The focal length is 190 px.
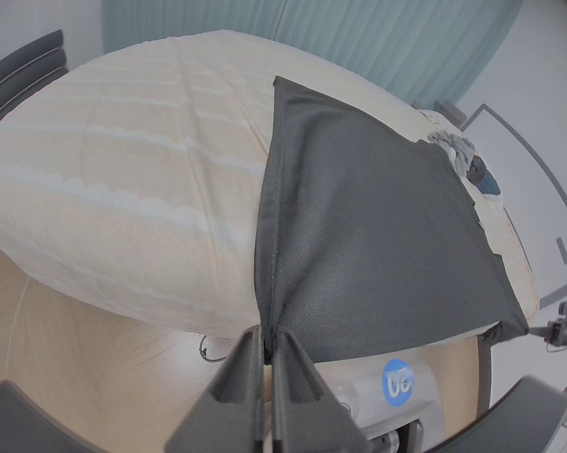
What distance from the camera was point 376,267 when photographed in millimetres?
167

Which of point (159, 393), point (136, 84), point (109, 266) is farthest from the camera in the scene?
point (159, 393)

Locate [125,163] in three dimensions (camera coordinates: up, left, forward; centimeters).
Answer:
(5.8, 13.8, 12.9)

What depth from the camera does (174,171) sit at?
143 millimetres

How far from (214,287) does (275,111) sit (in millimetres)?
245

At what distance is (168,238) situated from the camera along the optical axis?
0.384 feet

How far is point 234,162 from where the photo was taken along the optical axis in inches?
6.83

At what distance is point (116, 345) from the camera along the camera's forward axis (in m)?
0.321

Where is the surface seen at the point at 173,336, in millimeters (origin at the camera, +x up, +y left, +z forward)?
(-289, 283, 394)

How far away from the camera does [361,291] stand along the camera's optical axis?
15.2 cm

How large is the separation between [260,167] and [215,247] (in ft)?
0.314

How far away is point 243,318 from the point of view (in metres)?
0.144

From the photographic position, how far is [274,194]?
6.14 inches

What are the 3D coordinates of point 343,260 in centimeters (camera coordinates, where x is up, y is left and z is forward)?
(-2.9, -5.2, 15.9)

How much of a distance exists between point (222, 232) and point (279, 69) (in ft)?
1.684

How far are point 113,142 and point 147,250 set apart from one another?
127 millimetres

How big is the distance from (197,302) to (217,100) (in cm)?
26.0

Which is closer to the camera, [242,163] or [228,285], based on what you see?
[228,285]

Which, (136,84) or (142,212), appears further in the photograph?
(136,84)

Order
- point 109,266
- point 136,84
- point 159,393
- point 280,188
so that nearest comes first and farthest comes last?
point 109,266
point 280,188
point 136,84
point 159,393

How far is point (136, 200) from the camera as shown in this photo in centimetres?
11.9

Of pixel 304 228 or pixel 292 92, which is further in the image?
pixel 292 92

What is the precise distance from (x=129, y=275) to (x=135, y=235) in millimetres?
31
